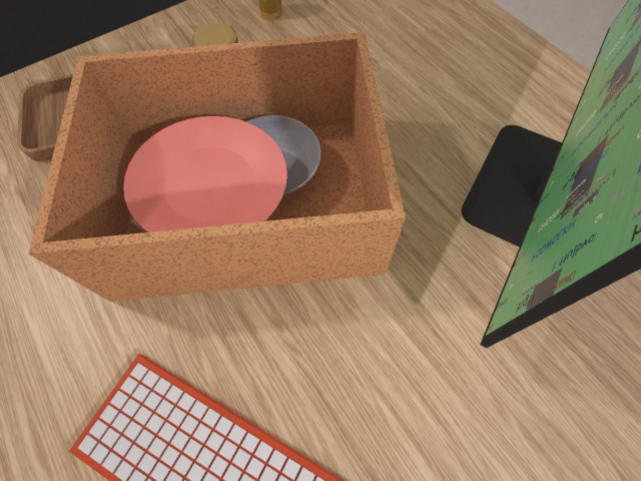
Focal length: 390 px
**Question:** How far does the camera sit from the monitor located at <576, 195> in centimeters? Number only.
**Answer:** 37.2

**Question:** How far does the camera sit from the plate located at <204, 175> in centimeters? Number only.
**Answer:** 58.0

**Question:** How far does the camera sit from the spot at pixel <57, 48> in centimeters? Number only.
**Answer:** 84.9

**Question:** How far does the camera sit from the spot at pixel <214, 323> in centimeters? Number only.
**Answer:** 54.6

**Question:** How far does the camera sit from the spot at pixel <438, 337> in centimeters? Number only.
**Answer:** 53.1

